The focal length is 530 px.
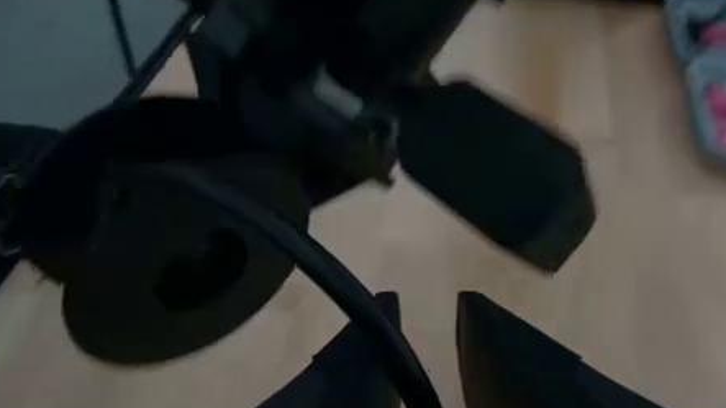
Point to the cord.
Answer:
(341, 303)

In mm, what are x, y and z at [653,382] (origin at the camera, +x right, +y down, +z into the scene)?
(175, 108, 311)

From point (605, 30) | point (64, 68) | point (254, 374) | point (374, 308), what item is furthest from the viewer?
point (64, 68)

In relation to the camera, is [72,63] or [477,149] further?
[72,63]

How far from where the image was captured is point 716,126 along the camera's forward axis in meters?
0.43

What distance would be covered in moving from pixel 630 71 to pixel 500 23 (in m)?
0.14

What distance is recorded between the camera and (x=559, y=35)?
1.809ft

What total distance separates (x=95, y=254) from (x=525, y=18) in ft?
1.80

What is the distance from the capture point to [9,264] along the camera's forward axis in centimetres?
37.6

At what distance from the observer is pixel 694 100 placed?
449 mm

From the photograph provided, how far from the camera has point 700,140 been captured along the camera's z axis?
16.86 inches

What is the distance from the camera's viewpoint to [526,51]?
53.5cm

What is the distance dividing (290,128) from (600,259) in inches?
11.52

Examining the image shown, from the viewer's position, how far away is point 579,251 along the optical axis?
374 millimetres

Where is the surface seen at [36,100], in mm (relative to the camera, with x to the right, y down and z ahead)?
(-1039, -328, 1739)

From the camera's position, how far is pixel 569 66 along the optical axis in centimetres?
51.7

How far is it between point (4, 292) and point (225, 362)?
0.552 feet

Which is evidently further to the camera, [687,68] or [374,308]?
[687,68]
